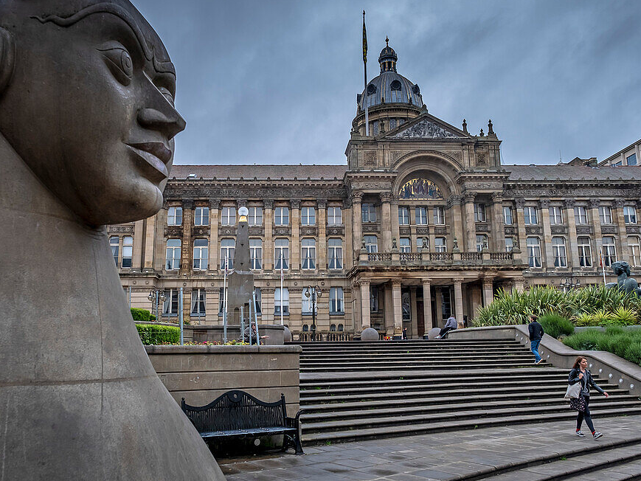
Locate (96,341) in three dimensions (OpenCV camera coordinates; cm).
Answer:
(-97, 44, 229)

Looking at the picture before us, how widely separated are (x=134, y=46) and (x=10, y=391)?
1.59m

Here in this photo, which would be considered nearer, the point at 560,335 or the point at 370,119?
the point at 560,335

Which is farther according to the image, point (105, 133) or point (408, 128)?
point (408, 128)

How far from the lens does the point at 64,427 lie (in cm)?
203

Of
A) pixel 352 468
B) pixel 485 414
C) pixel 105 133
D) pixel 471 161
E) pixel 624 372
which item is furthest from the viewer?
pixel 471 161

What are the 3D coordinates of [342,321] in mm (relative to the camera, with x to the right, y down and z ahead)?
(1819, 6713, 44808)

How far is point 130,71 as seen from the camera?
2.43 meters

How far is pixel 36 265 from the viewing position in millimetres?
2203

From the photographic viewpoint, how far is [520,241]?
48366 mm

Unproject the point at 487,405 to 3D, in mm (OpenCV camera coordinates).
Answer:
(4110, 4072, 13490)

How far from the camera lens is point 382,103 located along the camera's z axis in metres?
65.7

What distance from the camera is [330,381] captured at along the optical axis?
13378mm

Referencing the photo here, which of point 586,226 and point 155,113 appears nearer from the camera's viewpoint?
point 155,113

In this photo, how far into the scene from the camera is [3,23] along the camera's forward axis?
7.48 feet

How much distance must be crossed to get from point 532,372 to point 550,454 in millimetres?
8584

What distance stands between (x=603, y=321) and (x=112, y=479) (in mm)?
24756

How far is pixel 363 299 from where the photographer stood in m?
39.9

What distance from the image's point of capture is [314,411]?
11127 mm

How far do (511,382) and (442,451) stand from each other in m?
7.50

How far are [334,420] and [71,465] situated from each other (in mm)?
9432

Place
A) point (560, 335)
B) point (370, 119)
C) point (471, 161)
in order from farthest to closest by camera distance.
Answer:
point (370, 119)
point (471, 161)
point (560, 335)

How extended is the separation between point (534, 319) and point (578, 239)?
34.3m
